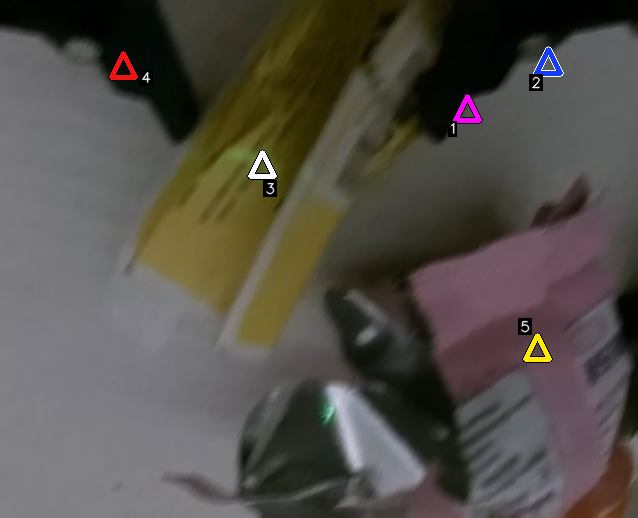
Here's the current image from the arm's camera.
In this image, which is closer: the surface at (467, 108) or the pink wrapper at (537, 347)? the pink wrapper at (537, 347)
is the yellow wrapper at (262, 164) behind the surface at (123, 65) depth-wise yes
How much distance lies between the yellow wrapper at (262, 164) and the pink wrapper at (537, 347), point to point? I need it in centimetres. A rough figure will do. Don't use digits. eight centimetres
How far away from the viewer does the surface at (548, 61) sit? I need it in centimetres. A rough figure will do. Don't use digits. fourteen centimetres
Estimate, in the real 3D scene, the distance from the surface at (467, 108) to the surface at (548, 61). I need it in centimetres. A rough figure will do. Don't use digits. four centimetres
